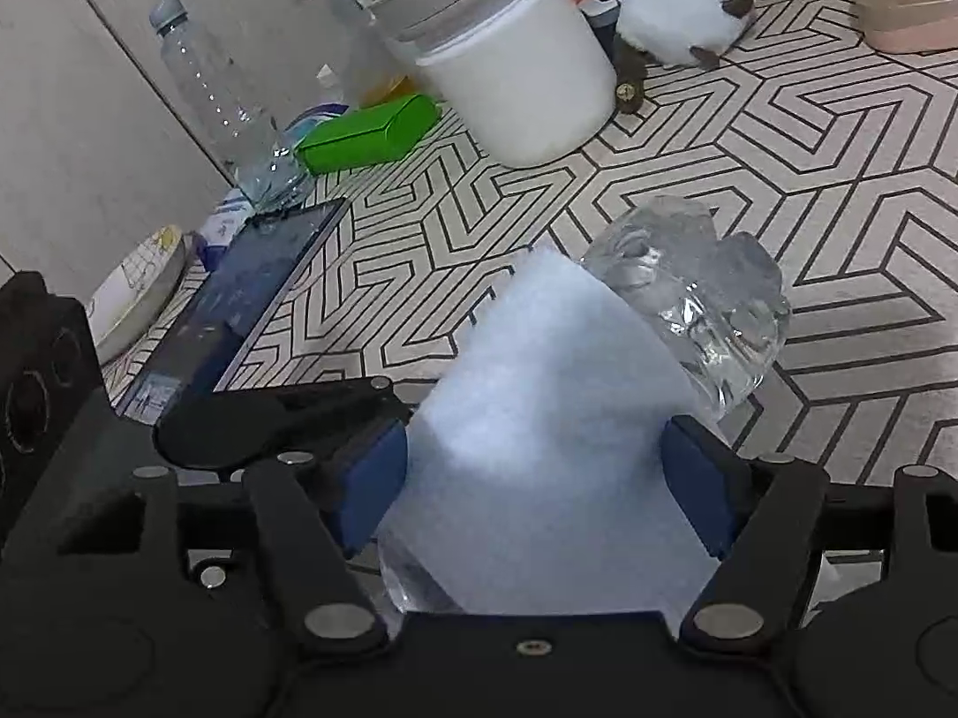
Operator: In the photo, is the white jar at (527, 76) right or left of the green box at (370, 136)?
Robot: Right.
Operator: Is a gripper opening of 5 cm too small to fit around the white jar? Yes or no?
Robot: Yes.
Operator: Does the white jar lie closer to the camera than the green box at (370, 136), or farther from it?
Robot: Closer.
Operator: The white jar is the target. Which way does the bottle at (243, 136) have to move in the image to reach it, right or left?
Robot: Right.
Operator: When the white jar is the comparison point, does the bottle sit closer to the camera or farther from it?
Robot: Farther.
